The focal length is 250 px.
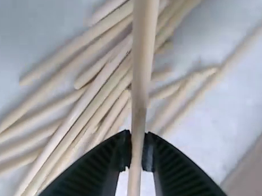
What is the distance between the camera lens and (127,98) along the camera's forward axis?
158mm

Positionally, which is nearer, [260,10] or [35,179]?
[260,10]

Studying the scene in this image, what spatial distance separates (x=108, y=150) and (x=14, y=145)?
82mm

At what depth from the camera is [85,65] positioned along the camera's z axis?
0.495 ft

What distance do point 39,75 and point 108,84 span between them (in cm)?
3.9

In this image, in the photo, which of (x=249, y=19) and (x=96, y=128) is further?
(x=96, y=128)

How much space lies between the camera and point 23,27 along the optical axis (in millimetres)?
143

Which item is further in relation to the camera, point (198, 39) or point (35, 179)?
point (35, 179)

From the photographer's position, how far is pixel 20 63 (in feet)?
0.49

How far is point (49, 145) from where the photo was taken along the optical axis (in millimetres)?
168

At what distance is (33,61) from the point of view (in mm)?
150

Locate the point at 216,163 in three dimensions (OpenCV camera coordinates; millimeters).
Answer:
(60, 47, 176)

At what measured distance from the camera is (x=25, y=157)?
0.17 meters

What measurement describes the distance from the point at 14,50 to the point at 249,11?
131mm

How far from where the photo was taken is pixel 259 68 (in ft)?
0.50

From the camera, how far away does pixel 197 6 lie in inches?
5.44

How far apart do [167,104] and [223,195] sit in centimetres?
7.9

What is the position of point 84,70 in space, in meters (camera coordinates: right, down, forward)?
(-0.027, -0.016, 0.152)

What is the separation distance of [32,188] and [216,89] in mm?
141

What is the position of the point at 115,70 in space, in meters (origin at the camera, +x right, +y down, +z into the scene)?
(-0.009, -0.016, 0.152)

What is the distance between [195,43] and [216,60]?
0.66 inches
